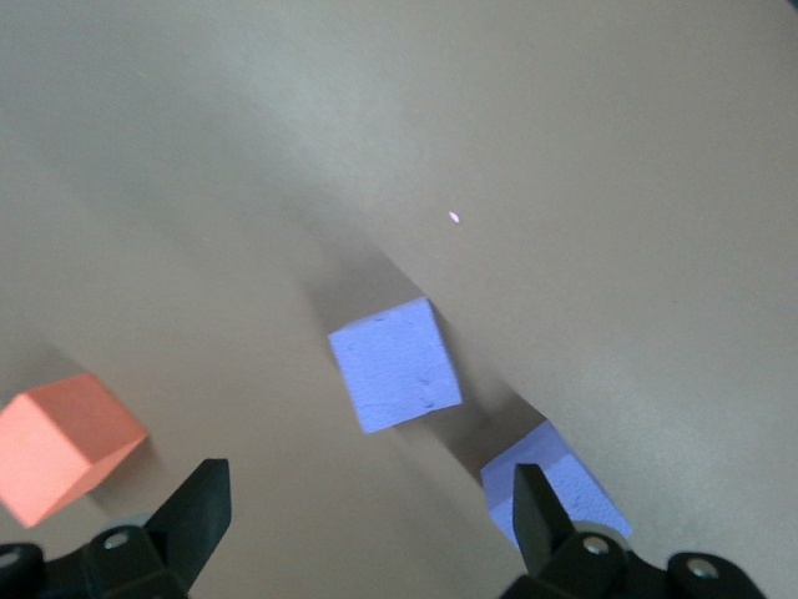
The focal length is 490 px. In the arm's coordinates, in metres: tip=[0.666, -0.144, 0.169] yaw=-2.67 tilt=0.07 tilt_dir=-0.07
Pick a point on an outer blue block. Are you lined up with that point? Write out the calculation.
Outer blue block: pixel (392, 356)
Where the gripper would land: (395, 405)
Gap right in the picture: about -0.002 m
Gap up in the picture: about 0.028 m
Picture right, in the arm's axes = (cos(yaw), sin(yaw)) = (cos(-2.67), sin(-2.67)) = (-0.891, -0.454)
Picture up, in the arm's axes = (-sin(yaw), cos(yaw)) = (0.454, -0.891)
Move = gap right * picture right + gap up * picture up = -0.002 * (-0.891, -0.454) + 0.028 * (0.454, -0.891) = (0.014, -0.024) m
New position = tip + move = (0.666, -0.144) + (0.014, -0.024) = (0.680, -0.168) m
Distance to move = sqrt(0.014^2 + (-0.024)^2) = 0.028 m
Lined up (within 0.02 m)? 0.028 >= 0.02, so no
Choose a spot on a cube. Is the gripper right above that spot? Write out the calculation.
Cube: pixel (67, 431)
Where the gripper would land: (395, 405)
Gap right in the picture: about -0.206 m
Gap up in the picture: about -0.018 m
Picture right, in the arm's axes = (cos(yaw), sin(yaw)) = (cos(-2.67), sin(-2.67)) = (-0.891, -0.454)
Picture up, in the arm's axes = (-sin(yaw), cos(yaw)) = (0.454, -0.891)
Move = gap right * picture right + gap up * picture up = -0.206 * (-0.891, -0.454) + (-0.018) * (0.454, -0.891) = (0.175, 0.110) m
New position = tip + move = (0.666, -0.144) + (0.175, 0.110) = (0.841, -0.034) m
Distance to move = sqrt(0.175^2 + 0.110^2) = 0.207 m
Lined up (within 0.02 m)? 0.207 >= 0.02, so no
